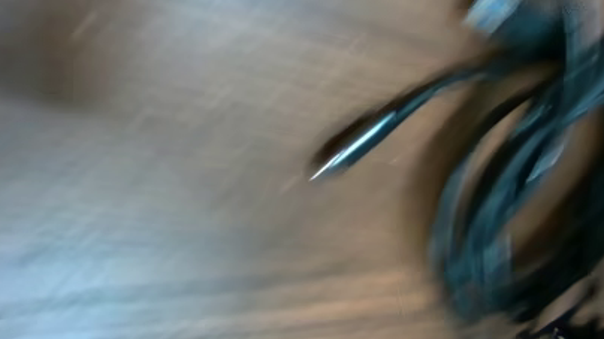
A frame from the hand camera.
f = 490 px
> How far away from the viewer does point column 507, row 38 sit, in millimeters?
Roughly 180 mm.
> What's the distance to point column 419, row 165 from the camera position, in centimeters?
The depth is 18.6 cm.
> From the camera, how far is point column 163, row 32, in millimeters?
About 141 mm from the camera.
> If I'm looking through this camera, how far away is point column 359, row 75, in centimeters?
About 16.6 cm.
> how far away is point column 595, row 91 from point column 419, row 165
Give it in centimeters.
roughly 8.4 cm
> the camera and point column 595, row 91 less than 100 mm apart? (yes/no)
no
